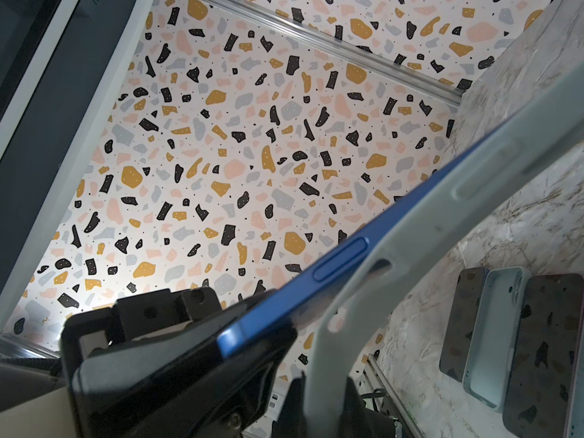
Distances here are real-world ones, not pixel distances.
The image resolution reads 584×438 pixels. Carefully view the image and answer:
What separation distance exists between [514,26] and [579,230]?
0.54m

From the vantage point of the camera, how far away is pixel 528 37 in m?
0.52

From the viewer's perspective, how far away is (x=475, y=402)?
33.0 centimetres

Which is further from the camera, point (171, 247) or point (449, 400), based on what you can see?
point (171, 247)

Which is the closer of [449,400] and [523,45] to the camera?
[449,400]

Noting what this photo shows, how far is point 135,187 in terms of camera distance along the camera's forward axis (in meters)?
0.91

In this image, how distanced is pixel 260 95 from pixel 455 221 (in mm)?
914

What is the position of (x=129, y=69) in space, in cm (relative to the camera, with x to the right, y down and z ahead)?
(-47.9, -41.8, 95.7)

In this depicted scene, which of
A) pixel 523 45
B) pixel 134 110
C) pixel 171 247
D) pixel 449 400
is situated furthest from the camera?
pixel 134 110

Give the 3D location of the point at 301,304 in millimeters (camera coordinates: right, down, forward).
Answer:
(3, 23, 85)

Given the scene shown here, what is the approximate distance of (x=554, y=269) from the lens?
28.3cm

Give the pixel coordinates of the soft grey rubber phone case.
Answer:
[570, 106]

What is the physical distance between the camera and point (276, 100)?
898mm

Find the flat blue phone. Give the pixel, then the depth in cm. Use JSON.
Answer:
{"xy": [335, 263], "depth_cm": 8.2}

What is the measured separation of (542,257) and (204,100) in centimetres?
89.1

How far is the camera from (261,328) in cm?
8.9

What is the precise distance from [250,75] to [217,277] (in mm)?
560

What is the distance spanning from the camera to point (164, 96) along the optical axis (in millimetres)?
935

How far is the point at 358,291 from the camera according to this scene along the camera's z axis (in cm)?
7.4
